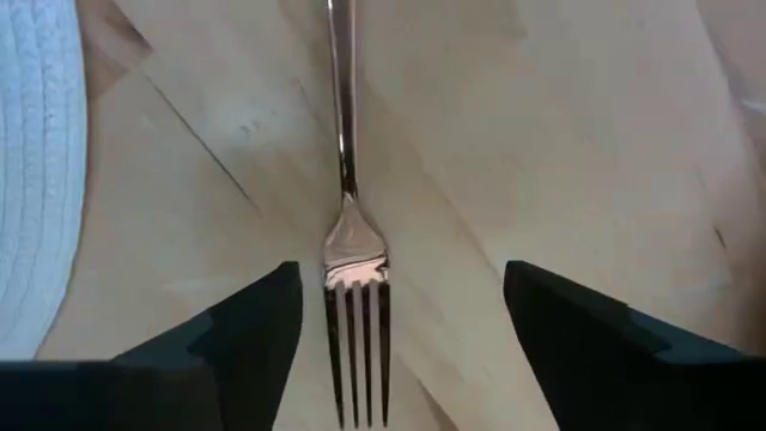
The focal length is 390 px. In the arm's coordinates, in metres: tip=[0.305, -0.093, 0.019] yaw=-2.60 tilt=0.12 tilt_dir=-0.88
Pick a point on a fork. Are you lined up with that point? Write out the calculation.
Fork: at (347, 180)
Spot straight below the gripper: (413, 251)
Error right in the picture ≈ -0.021 m
Error up in the picture ≈ 0.025 m
Picture right, in the arm's axes = (cos(yaw), sin(yaw)) = (cos(-2.60), sin(-2.60)) = (-0.857, -0.516)
Picture up, in the arm's axes = (-sin(yaw), cos(yaw)) = (0.516, -0.857)
Move = error right × picture right + error up × picture up = -0.021 × (-0.857, -0.516) + 0.025 × (0.516, -0.857) = (0.031, -0.011) m
Goal = tip + move = (0.305, -0.093) + (0.031, -0.011) = (0.336, -0.104) m
Length of the move = √(0.031² + (-0.011)²) = 0.033 m
Lined up (within 0.02 m)? 0.033 ≥ 0.02, so no
